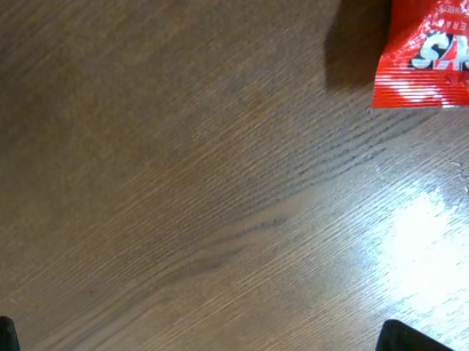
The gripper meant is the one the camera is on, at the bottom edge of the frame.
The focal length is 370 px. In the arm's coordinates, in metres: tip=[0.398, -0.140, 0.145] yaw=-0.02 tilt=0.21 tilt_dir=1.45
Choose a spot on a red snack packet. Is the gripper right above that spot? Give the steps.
Red snack packet: pixel (467, 49)
Spot straight below the gripper: (191, 205)
Error right in the image ≈ 0.146 m
Error up in the image ≈ 0.093 m
Image right, in the arm's axes = (cos(yaw), sin(yaw)) = (cos(-0.02), sin(-0.02)) = (1.000, -0.020)
Image up, in the arm's axes = (-sin(yaw), cos(yaw)) = (0.020, 1.000)
Move = error right · image right + error up · image up = 0.146 · (1.000, -0.020) + 0.093 · (0.020, 1.000) = (0.148, 0.090) m
Goal = tip + move = (0.398, -0.140) + (0.148, 0.090) = (0.546, -0.050) m
Length of the move = √(0.148² + 0.090²) = 0.173 m
Lined up (within 0.02 m)? 0.173 ≥ 0.02, so no
